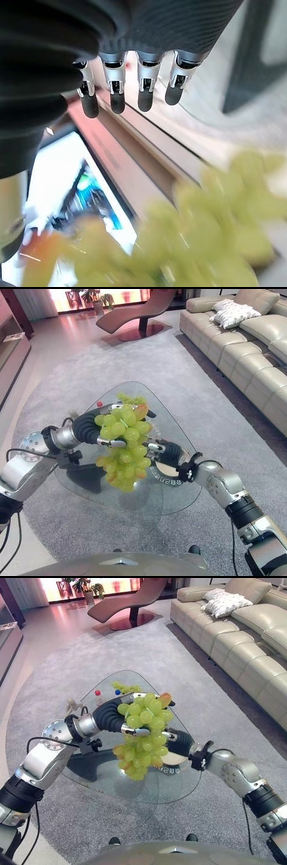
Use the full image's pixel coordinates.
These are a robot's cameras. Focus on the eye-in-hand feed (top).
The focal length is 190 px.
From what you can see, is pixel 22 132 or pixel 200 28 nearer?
pixel 22 132

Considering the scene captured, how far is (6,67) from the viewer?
4.0 centimetres

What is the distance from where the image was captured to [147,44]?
0.08 meters

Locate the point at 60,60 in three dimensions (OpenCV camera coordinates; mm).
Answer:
(-22, -22, 50)

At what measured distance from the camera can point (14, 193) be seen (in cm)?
6.3

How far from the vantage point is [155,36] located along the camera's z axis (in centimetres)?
7.3

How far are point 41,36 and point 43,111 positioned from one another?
0.060 feet

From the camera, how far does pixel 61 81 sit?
0.05m

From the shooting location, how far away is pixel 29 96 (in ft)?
0.15

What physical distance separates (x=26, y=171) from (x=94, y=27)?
0.162 feet

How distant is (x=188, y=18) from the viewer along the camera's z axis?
0.214 feet

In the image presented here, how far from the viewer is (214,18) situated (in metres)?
0.07

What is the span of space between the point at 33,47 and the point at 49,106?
1.5 cm

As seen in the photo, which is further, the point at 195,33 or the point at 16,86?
the point at 195,33

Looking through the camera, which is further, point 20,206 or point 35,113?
point 20,206

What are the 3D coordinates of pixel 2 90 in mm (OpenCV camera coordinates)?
(-31, -12, 40)
